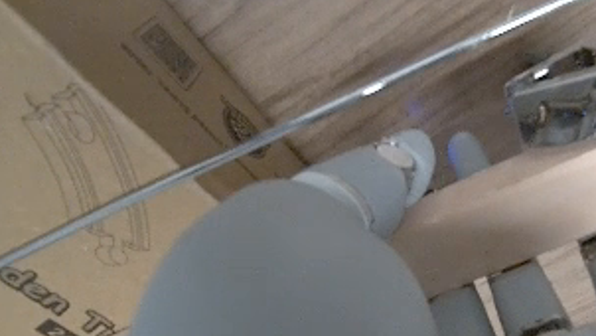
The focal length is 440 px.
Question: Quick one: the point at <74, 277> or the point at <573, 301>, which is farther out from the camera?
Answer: The point at <573, 301>.

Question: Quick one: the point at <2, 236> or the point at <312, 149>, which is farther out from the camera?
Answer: The point at <312, 149>.

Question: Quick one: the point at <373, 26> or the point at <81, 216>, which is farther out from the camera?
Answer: The point at <373, 26>.

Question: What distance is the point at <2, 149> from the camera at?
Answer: ~140mm.

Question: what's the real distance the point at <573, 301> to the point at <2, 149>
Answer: ~252mm.

